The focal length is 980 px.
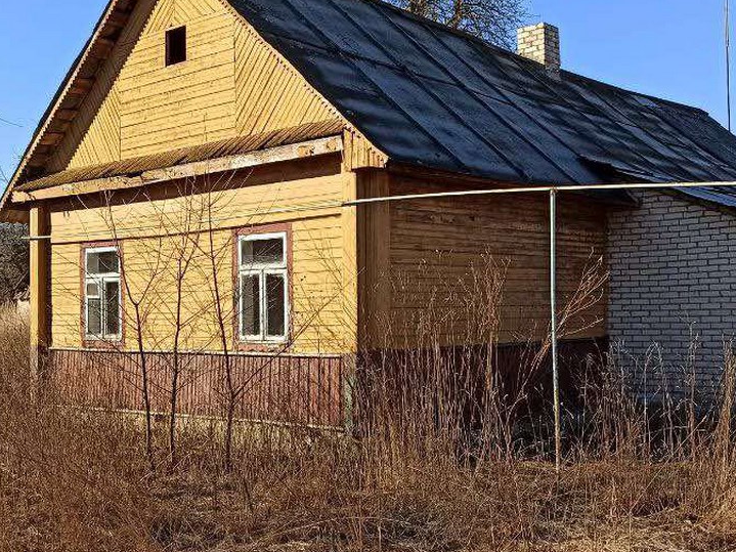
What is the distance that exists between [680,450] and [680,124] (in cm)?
1367

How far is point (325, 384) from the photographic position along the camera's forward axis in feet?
31.8

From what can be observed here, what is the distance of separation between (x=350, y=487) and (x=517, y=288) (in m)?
5.22

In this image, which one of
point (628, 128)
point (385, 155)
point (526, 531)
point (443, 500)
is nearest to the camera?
point (526, 531)

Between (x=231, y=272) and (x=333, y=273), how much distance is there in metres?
1.64

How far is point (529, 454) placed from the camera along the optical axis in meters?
9.50

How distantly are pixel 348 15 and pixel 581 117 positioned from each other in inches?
170

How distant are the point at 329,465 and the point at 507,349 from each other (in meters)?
4.64

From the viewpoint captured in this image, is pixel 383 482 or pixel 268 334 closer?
pixel 383 482

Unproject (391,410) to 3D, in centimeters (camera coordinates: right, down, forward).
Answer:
(20, 111, 820)

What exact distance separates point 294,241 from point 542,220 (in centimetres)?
321

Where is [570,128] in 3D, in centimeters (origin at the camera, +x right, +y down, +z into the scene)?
(297, -216, 1431)

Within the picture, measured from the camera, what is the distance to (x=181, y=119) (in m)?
12.2

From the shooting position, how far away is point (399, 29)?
14366 mm

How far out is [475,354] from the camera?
414 inches

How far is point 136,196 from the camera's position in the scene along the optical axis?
12607mm

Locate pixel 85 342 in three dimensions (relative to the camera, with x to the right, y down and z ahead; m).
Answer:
(-3.69, 0.87, 13.00)

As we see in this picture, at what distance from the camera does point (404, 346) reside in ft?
33.2

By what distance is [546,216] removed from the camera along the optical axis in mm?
11996

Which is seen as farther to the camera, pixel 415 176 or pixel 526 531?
pixel 415 176

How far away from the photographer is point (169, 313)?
1184 cm

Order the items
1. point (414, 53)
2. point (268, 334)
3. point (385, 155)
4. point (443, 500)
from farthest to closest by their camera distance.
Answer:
point (414, 53)
point (268, 334)
point (385, 155)
point (443, 500)

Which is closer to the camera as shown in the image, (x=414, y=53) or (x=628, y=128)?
(x=414, y=53)
